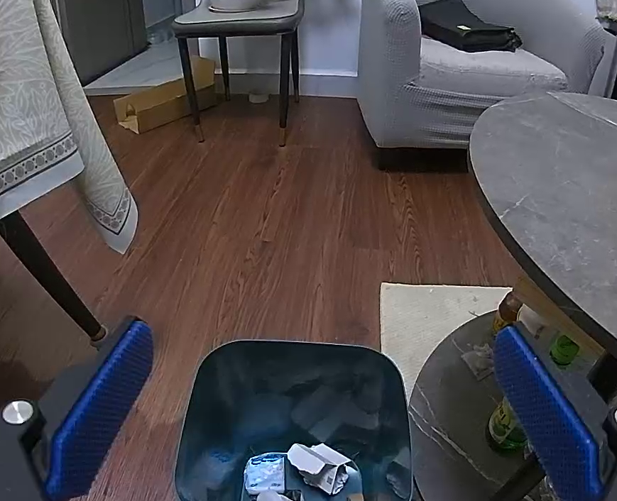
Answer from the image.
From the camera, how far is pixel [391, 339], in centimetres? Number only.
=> 83
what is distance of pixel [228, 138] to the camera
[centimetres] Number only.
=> 148
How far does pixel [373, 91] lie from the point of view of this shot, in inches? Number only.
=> 46
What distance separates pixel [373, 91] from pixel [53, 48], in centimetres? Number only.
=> 92
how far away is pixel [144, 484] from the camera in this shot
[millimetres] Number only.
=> 596
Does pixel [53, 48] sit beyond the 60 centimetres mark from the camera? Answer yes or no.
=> no
